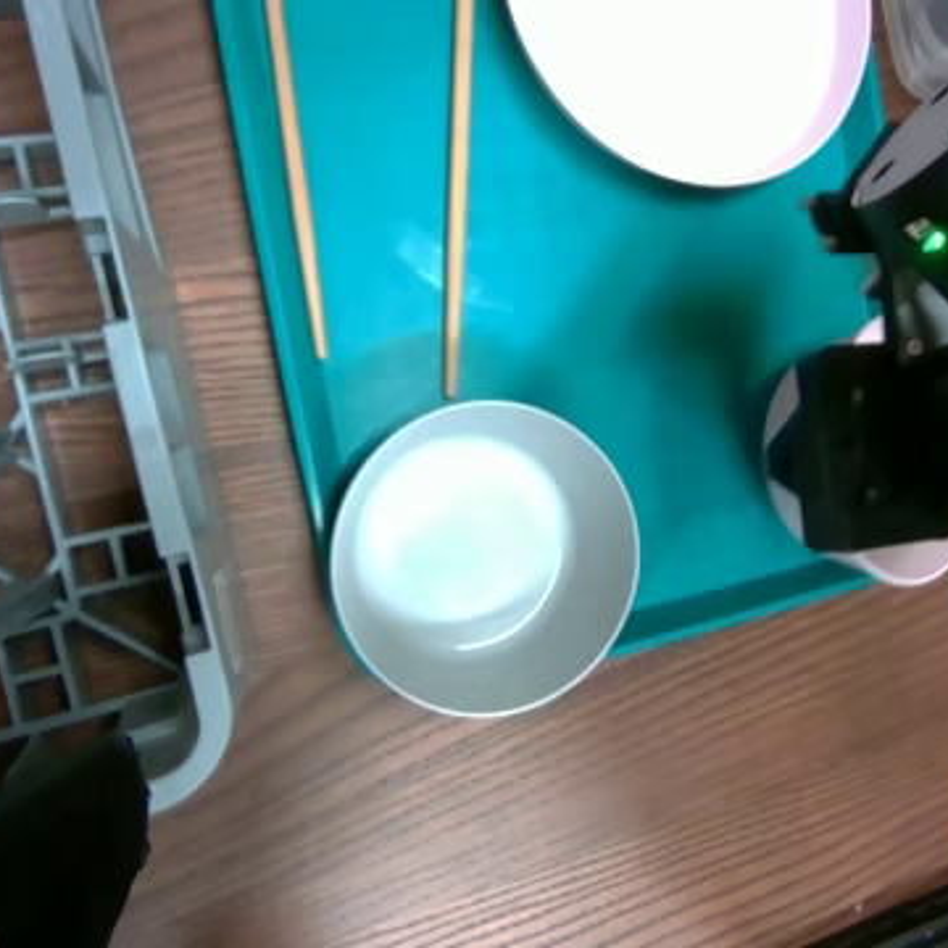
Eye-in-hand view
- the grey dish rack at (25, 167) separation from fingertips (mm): 313
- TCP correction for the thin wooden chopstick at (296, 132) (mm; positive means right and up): [-104, +45]
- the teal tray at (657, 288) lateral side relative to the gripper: right
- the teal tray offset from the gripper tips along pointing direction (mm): 323
